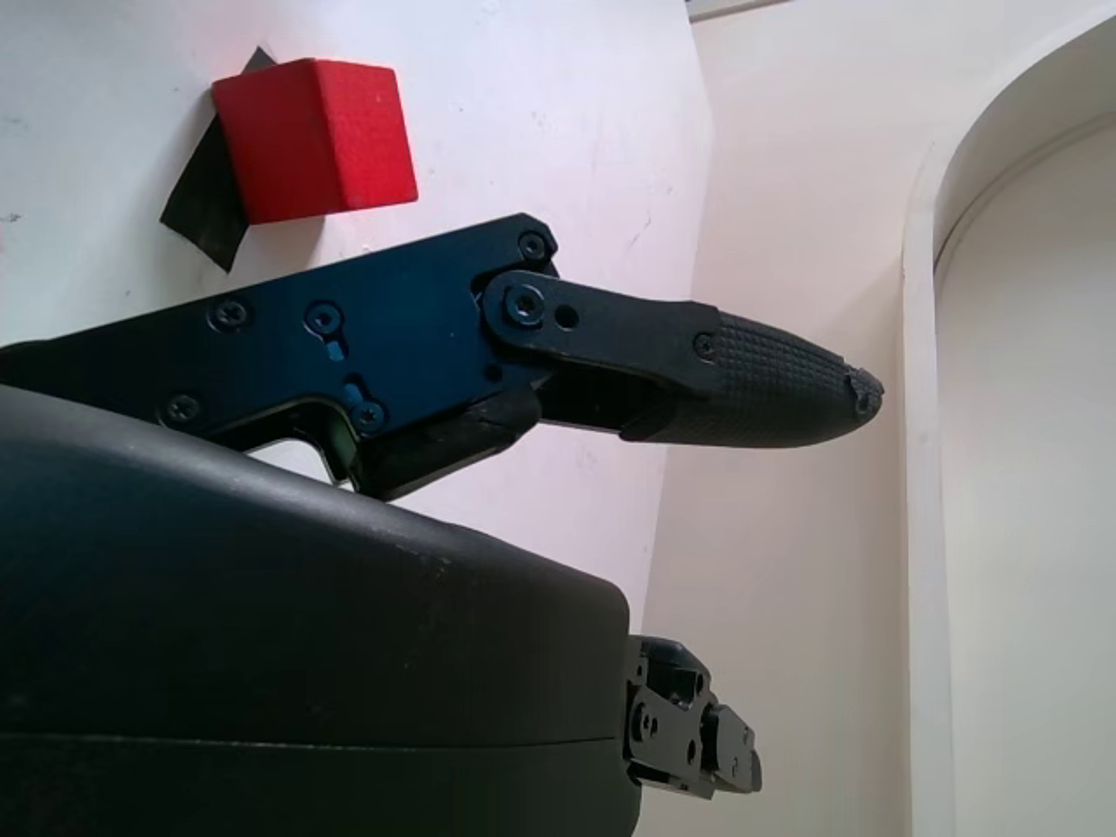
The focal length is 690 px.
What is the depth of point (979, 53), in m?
0.66
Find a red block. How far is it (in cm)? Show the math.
Position in the image: (316, 131)
Edges: (230, 153), (403, 122)
Apparent size = √((403 - 230)² + (153 - 122)²) = 176 px
Physical size ≈ 6.1 cm
Depth = focal length · physical size / apparent size = 690 · 6.1 / 176 = 23.9 cm
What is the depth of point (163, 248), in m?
0.22
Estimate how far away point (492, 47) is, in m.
0.38
